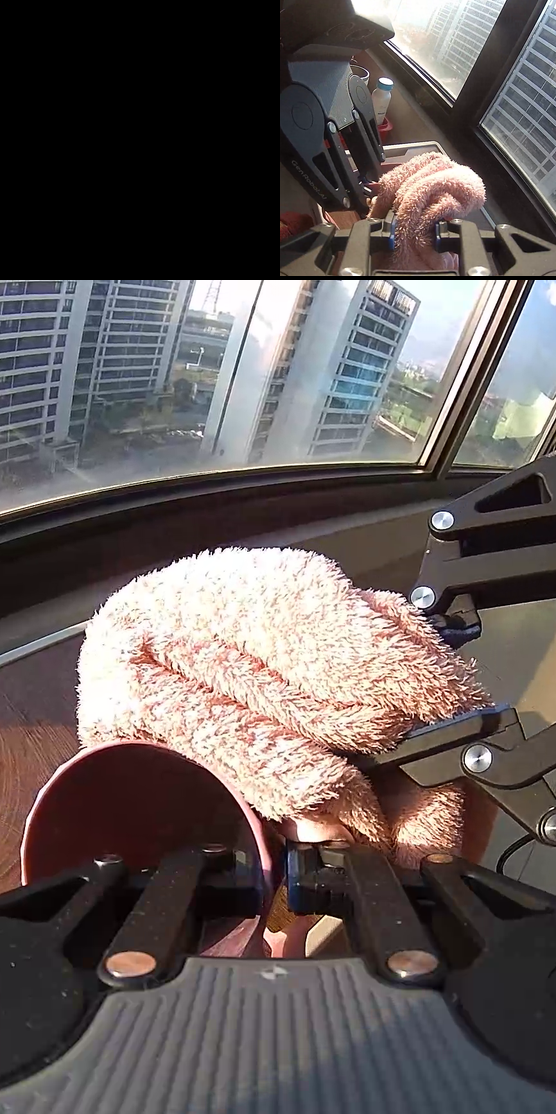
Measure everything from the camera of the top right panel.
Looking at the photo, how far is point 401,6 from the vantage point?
29.35 inches

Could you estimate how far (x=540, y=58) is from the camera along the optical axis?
1.182 feet

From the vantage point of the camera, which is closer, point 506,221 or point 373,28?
point 373,28

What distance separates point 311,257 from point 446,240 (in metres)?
0.063

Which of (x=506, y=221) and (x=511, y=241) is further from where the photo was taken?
(x=506, y=221)

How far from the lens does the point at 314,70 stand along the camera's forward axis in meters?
0.123

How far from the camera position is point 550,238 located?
0.327 m

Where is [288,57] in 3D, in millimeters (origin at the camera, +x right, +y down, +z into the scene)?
(-71, -47, 98)

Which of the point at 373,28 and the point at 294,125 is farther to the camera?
the point at 373,28

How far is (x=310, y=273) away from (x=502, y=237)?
0.236ft

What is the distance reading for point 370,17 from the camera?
4.26 inches

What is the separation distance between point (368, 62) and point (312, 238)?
815 millimetres

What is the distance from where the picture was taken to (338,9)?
0.087 meters

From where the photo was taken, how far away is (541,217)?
346 mm

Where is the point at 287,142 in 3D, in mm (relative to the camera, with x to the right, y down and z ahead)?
(-65, 1, 95)

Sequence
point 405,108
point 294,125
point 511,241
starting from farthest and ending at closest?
point 405,108
point 294,125
point 511,241

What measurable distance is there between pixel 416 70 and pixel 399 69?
83 millimetres

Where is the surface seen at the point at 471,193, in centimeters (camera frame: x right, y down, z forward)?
(3.2, 3.3, 12.2)

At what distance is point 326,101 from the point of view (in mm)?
131

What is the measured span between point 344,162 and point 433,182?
58 millimetres

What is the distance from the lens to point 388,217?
0.111 meters

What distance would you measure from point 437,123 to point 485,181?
200 millimetres

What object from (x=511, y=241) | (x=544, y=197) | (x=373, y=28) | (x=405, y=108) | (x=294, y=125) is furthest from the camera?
(x=405, y=108)
